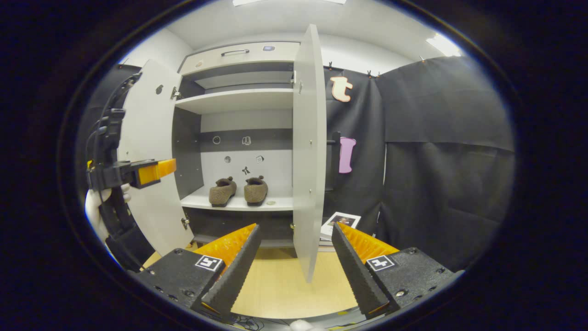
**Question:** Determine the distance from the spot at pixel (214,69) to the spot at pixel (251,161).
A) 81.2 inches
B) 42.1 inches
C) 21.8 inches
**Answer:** C

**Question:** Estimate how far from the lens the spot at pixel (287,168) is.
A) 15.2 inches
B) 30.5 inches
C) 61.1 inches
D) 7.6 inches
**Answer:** B

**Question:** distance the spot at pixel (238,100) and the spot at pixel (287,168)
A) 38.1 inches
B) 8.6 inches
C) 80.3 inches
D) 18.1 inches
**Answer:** D

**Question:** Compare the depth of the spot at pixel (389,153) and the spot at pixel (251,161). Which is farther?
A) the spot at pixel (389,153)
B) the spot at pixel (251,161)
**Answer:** A

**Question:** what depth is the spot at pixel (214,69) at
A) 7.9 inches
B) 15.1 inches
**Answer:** B

